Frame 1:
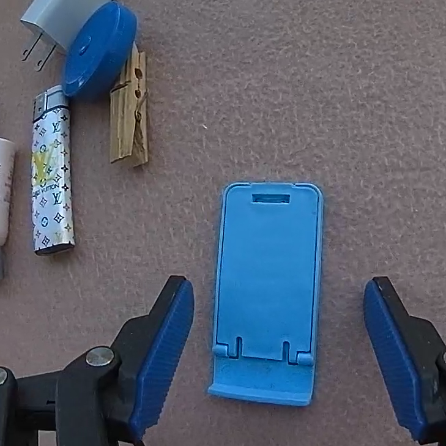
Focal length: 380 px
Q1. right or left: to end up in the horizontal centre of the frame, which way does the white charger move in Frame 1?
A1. right

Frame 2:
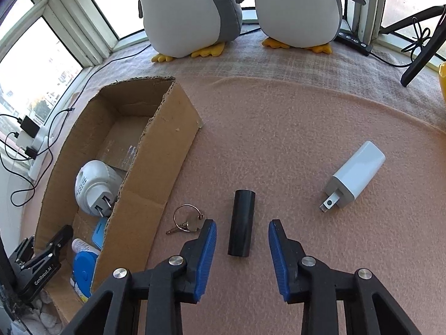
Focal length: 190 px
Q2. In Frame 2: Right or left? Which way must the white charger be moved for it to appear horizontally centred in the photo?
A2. left

